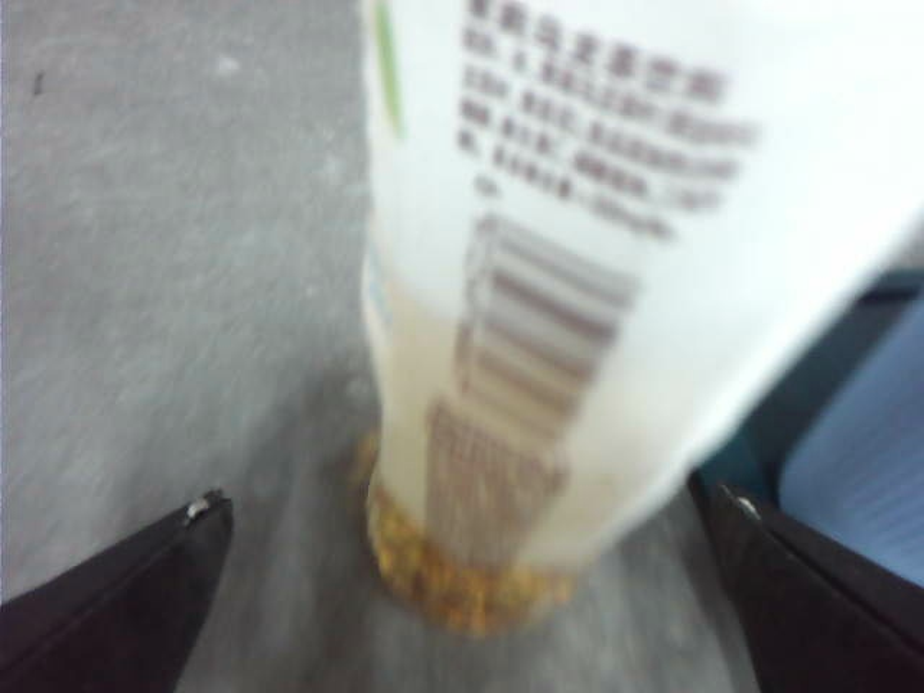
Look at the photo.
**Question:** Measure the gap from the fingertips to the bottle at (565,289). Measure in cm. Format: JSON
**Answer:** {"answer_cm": 6}

